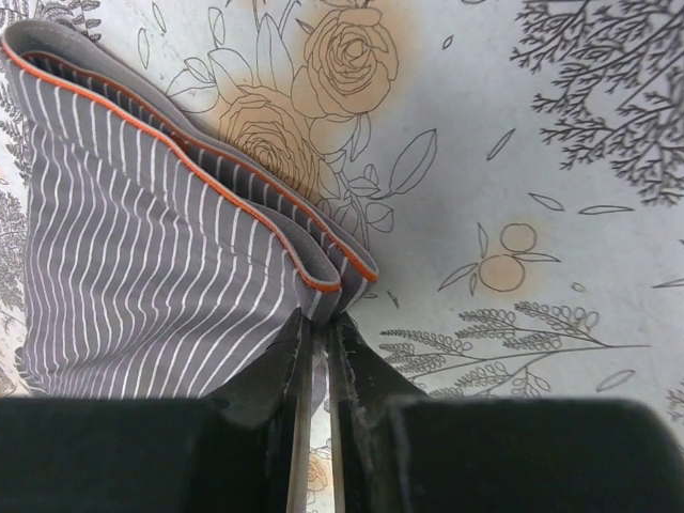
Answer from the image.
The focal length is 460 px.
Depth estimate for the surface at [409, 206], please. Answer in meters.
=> 0.127 meters
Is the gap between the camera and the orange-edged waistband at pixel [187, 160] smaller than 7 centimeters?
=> no
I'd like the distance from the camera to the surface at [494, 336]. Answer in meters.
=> 0.131 meters
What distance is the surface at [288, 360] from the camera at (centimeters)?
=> 9.9 centimeters
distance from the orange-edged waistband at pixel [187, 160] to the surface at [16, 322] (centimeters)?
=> 26.0 centimeters
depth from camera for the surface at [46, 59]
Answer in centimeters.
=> 17.4 centimeters
